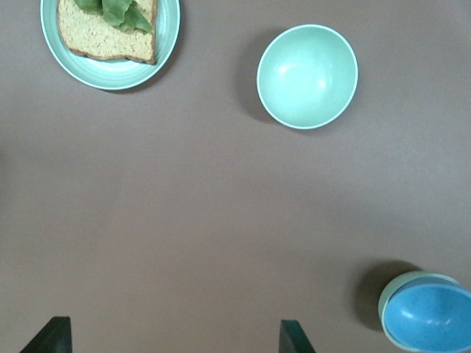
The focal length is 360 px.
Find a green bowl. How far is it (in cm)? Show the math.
Position in the image: (308, 67)
Opposite edges: (307, 25), (307, 129)
Span in the image = 129 - 25 = 104 px
Physical span: about 13.6 cm
Depth = focal length * physical span / span in the image = 360 * 13.6 / 104 = 47.1 cm
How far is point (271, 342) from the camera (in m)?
0.635
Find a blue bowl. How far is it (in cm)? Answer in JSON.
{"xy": [431, 316], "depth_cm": 57.8}
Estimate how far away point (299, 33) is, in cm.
47.4
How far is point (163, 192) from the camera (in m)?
0.578
